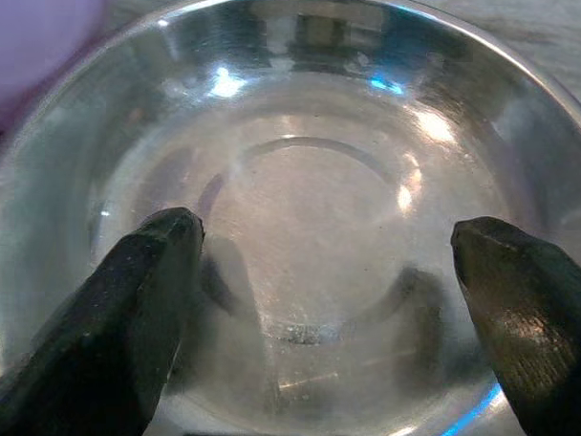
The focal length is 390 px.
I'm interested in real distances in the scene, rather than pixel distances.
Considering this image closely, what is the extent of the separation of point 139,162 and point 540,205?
0.434ft

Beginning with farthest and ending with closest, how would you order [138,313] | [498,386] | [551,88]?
1. [551,88]
2. [498,386]
3. [138,313]

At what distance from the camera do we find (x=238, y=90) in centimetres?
13.9

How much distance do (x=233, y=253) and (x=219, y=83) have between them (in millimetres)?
62

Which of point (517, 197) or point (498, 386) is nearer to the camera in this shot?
point (498, 386)

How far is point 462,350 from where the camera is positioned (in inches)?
4.15

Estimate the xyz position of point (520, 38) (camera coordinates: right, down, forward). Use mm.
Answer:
(107, -84, 177)

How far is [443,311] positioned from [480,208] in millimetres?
39

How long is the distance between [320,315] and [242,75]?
3.46 inches

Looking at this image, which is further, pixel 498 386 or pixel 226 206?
pixel 226 206

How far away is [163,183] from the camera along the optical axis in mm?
129

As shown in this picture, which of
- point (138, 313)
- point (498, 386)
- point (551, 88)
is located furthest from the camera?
point (551, 88)

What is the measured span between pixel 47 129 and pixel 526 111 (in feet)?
0.479

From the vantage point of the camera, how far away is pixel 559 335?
2.46 inches

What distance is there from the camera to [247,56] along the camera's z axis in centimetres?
13.5

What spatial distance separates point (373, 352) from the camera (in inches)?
4.25

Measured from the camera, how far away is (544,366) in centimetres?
6.6

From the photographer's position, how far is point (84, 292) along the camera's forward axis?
0.206 feet

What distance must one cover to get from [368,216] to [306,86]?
0.178 ft

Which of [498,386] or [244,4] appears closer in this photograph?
[498,386]

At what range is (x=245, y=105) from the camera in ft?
0.460

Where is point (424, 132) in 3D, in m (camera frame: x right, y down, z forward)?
(0.049, -0.031, 0.139)

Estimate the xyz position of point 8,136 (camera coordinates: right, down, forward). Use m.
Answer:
(-0.080, -0.023, 0.108)
